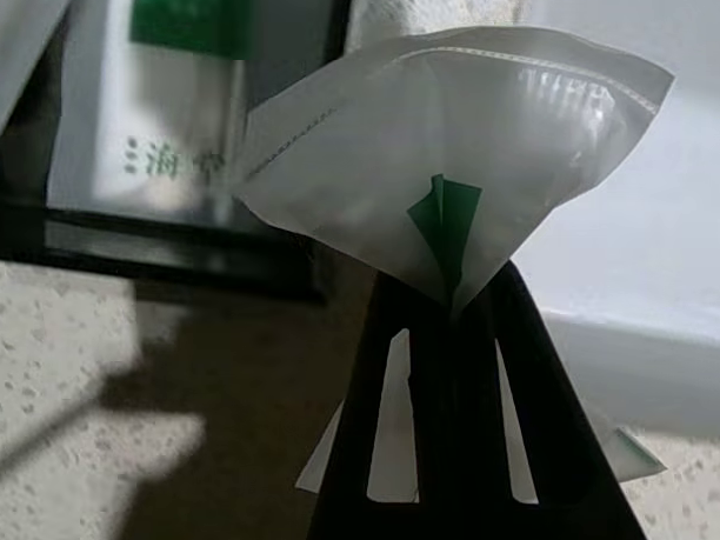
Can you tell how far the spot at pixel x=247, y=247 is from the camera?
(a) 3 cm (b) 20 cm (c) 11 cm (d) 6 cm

b

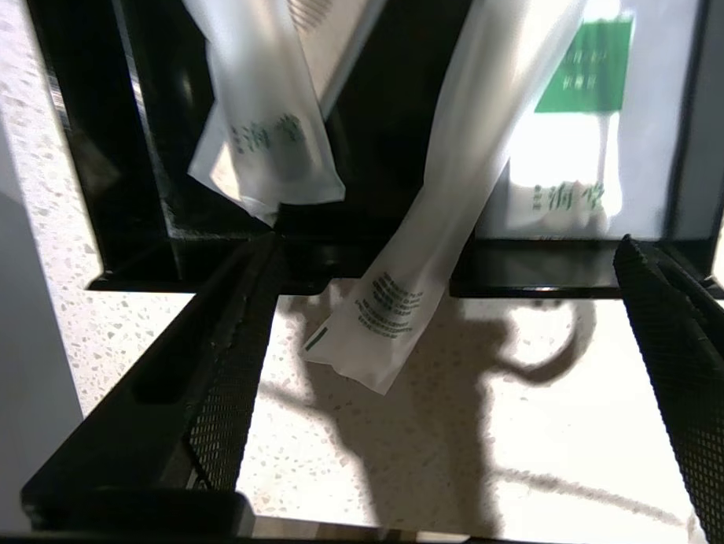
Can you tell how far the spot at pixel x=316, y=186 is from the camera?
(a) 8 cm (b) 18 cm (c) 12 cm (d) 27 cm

b

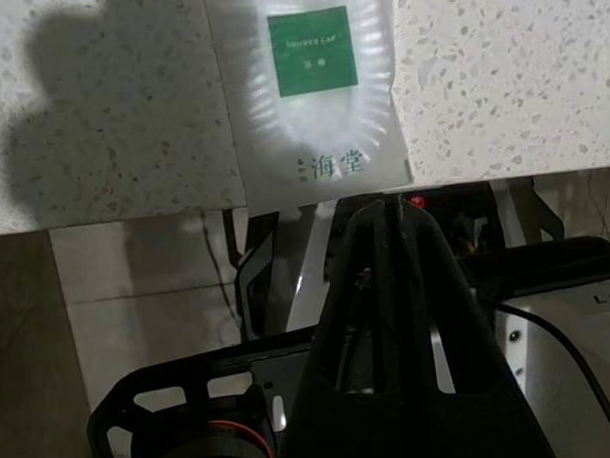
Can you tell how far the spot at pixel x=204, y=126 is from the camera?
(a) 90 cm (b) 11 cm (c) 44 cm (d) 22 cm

d

